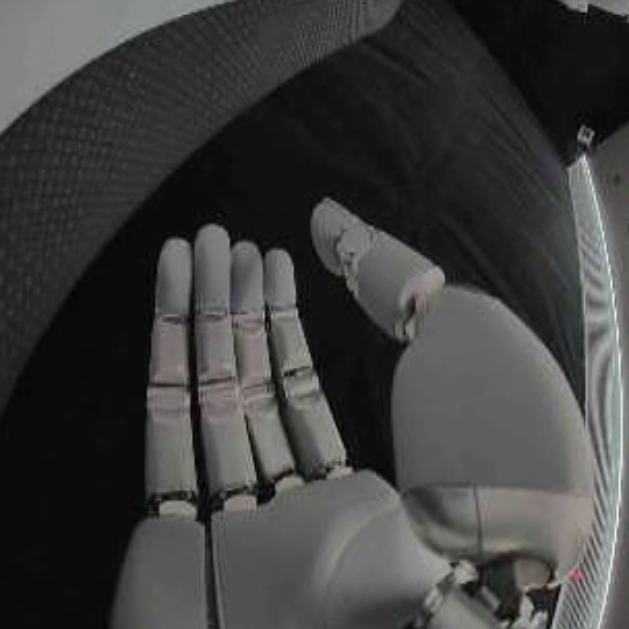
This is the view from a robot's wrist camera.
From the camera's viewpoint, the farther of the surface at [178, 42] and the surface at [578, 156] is the surface at [578, 156].
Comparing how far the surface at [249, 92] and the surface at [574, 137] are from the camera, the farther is the surface at [574, 137].
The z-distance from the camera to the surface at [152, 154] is 0.220m.
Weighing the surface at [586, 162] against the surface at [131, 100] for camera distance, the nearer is the surface at [131, 100].
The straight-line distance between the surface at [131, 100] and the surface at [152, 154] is 0.063m.
